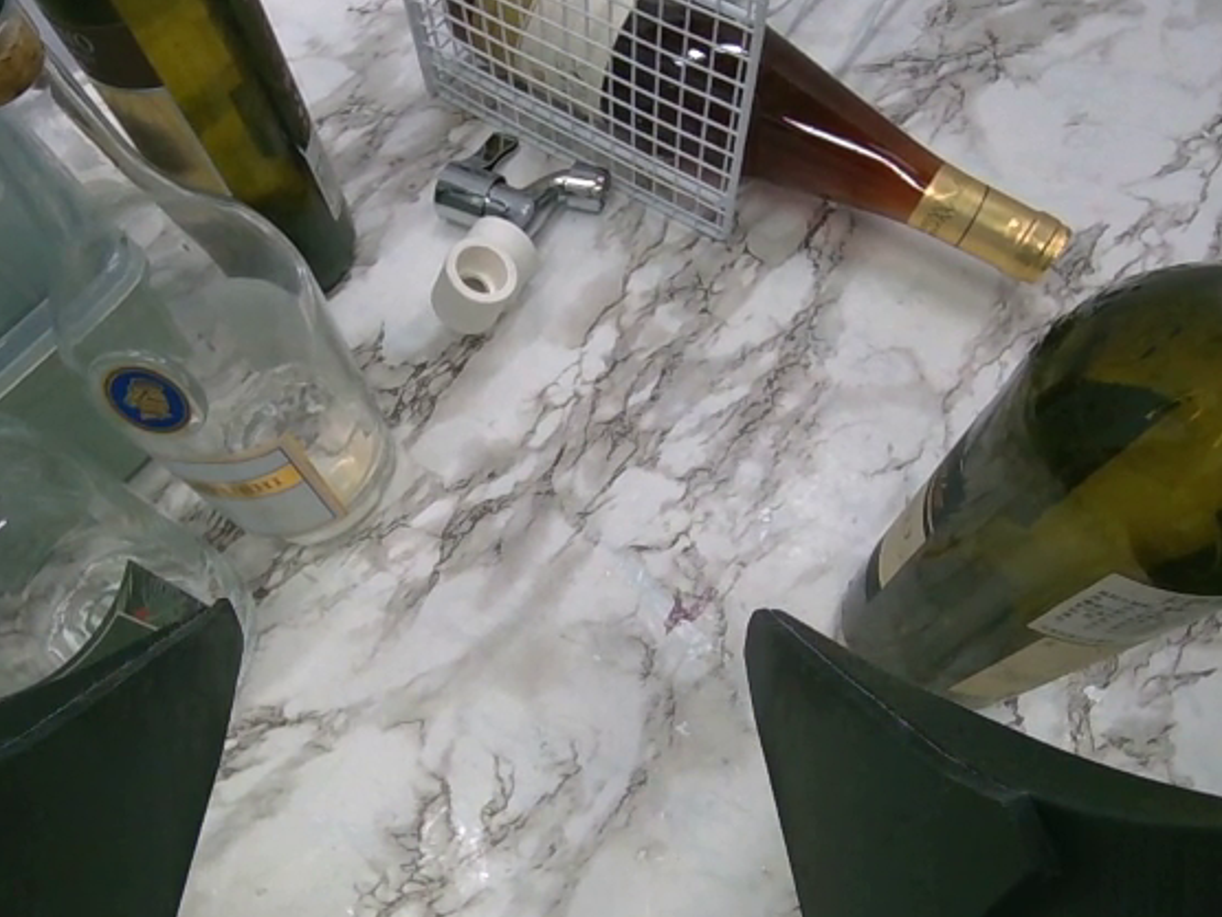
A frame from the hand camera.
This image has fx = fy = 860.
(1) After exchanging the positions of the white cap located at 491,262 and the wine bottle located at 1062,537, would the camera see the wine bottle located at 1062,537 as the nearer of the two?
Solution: no
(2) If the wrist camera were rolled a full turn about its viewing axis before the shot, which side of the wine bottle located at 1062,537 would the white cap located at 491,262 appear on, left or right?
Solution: left
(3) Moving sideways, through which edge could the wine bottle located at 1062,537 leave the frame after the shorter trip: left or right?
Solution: right
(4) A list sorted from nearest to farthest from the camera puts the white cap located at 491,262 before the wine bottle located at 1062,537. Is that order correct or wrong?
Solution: wrong
